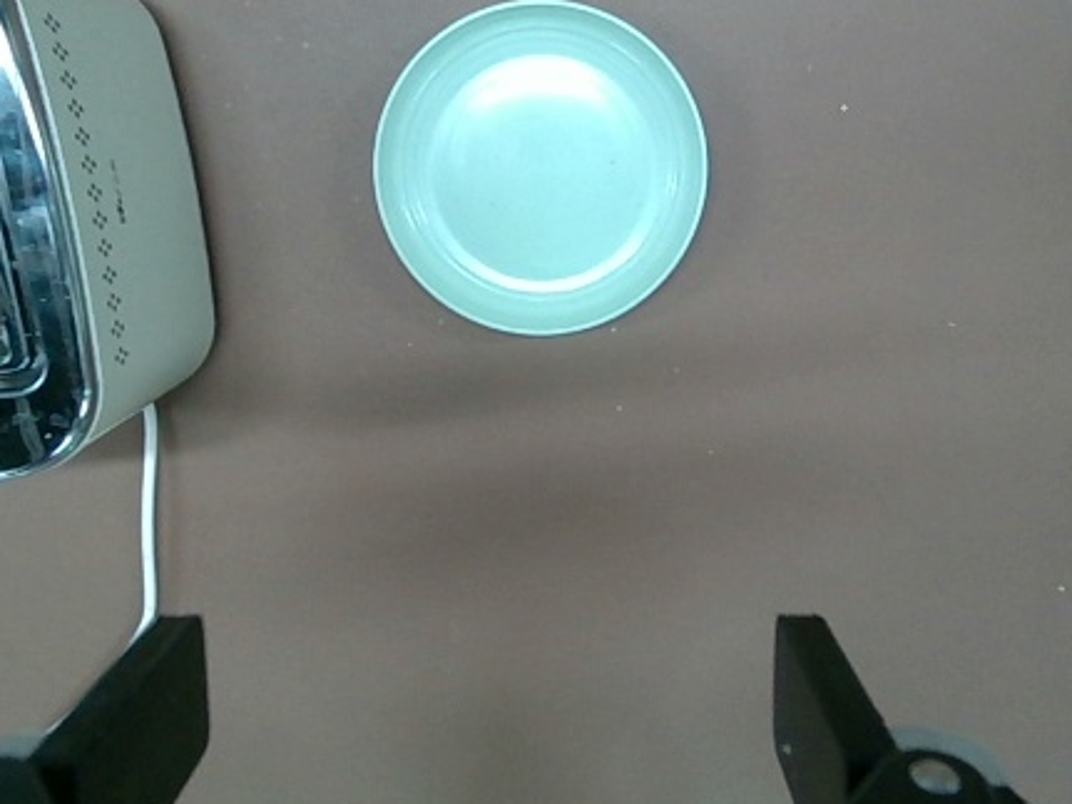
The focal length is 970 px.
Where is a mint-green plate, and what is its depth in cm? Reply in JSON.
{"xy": [538, 140], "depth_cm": 58.6}
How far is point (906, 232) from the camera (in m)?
0.604
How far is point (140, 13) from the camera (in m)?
0.551
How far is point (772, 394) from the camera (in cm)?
61.9
